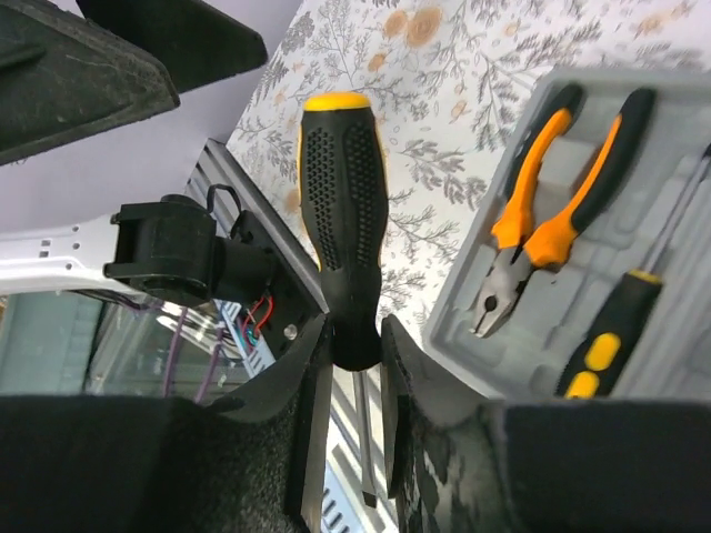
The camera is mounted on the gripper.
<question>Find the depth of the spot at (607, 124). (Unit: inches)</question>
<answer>10.0 in</answer>
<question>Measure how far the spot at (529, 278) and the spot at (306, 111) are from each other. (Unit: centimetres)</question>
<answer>18.9 cm</answer>
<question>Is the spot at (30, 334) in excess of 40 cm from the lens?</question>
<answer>yes</answer>
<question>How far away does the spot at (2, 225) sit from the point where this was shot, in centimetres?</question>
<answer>59.2 cm</answer>
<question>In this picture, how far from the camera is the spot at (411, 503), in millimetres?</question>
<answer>86 mm</answer>
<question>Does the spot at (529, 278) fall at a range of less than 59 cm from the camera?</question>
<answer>yes</answer>
